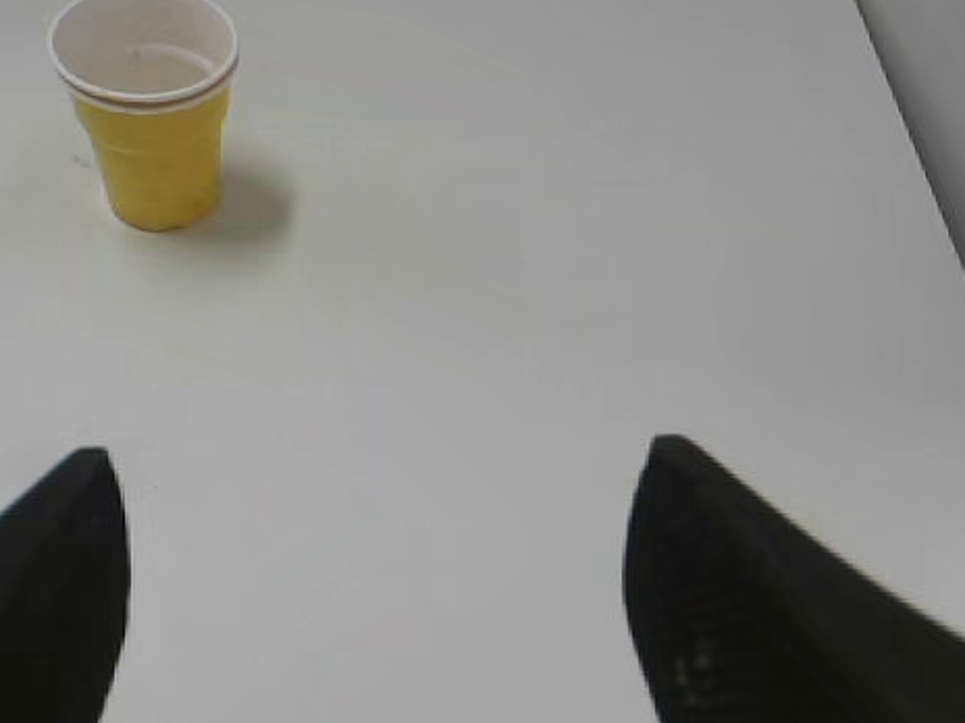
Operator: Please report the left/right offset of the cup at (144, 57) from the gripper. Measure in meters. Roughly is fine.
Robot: left 0.09
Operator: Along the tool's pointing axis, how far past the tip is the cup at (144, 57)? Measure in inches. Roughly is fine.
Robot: 13
